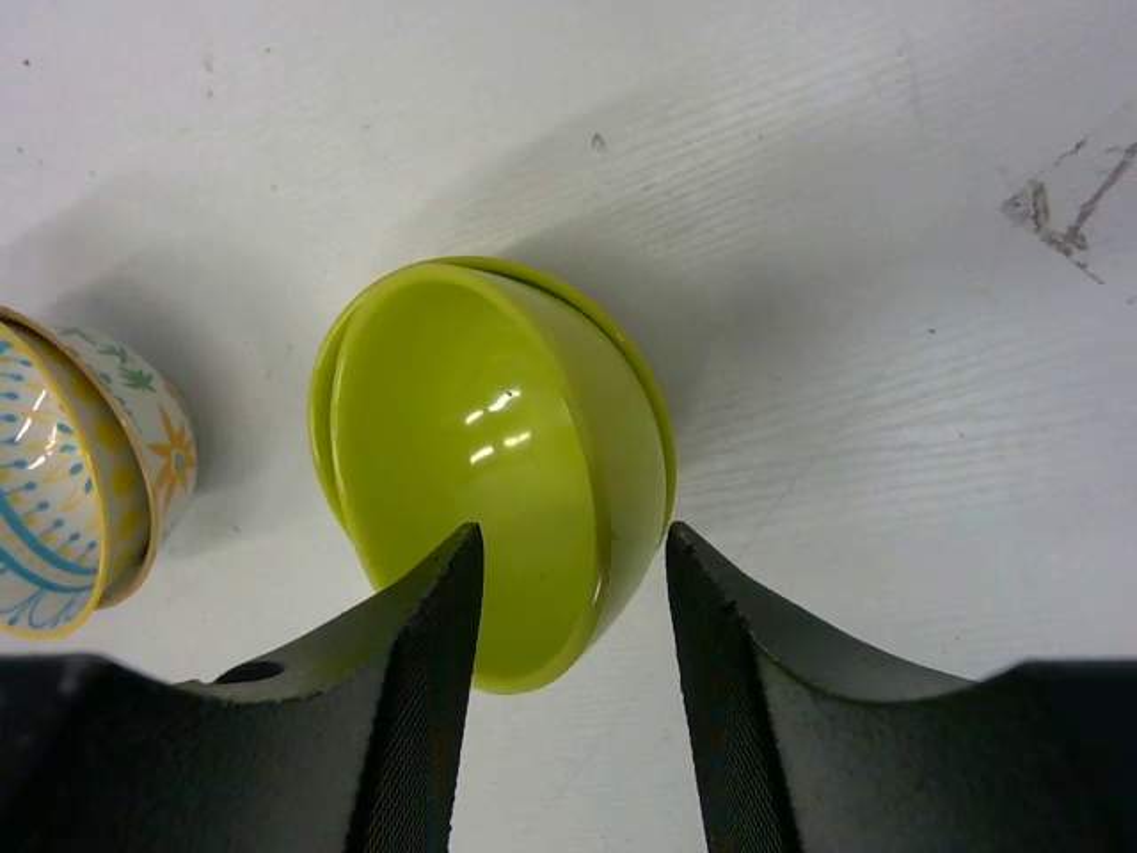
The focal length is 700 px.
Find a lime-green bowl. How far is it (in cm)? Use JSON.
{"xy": [487, 407], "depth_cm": 23.8}
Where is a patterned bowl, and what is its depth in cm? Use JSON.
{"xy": [54, 523], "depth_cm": 28.9}
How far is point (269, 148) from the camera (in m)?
0.24
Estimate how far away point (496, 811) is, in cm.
31.8
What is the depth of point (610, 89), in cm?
20.5
